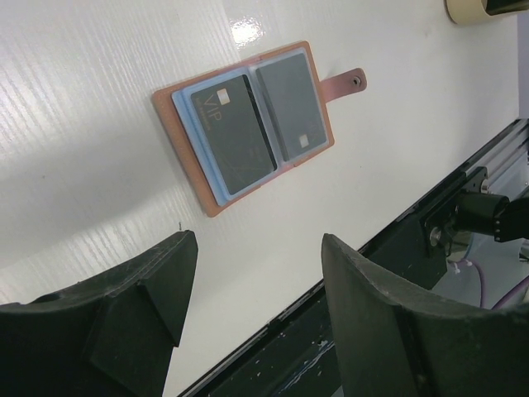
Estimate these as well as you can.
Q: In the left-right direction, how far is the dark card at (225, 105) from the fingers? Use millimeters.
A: Maybe 31 millimeters left.
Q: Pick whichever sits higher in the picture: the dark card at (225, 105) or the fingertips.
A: The dark card at (225, 105) is higher in the picture.
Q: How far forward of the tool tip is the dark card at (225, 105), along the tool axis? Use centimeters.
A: Still 13.7 centimeters.
